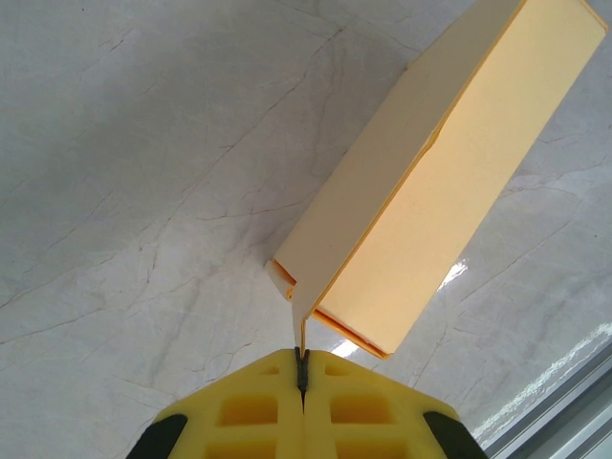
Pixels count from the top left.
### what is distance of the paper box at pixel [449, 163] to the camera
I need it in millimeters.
The paper box at pixel [449, 163] sits 126mm from the camera.

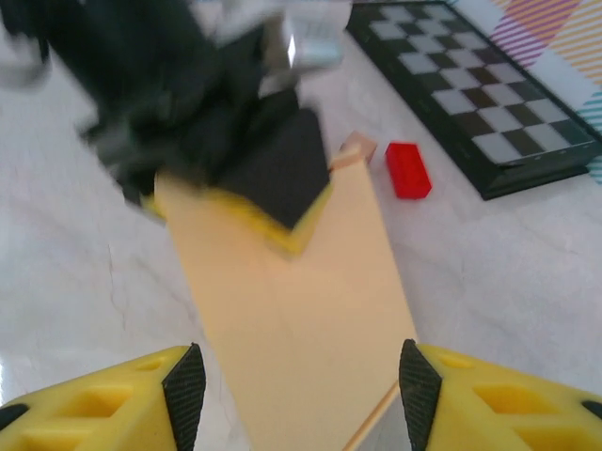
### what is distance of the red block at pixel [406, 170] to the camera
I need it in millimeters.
The red block at pixel [406, 170] sits 381mm from the camera.

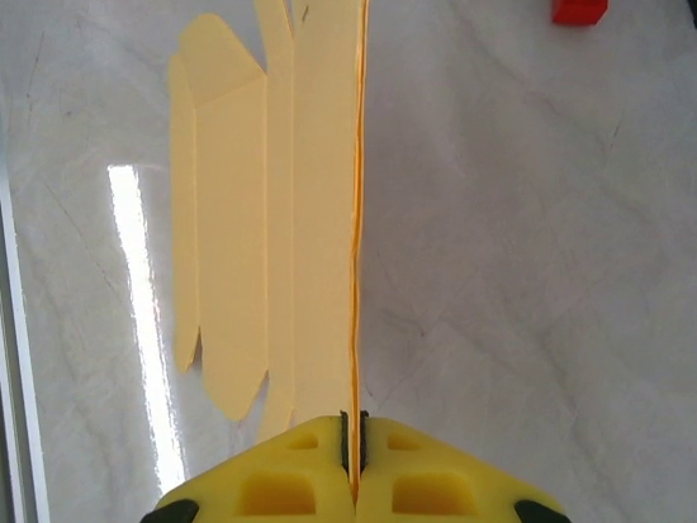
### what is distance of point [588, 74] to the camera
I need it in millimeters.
Point [588, 74] sits 361mm from the camera.

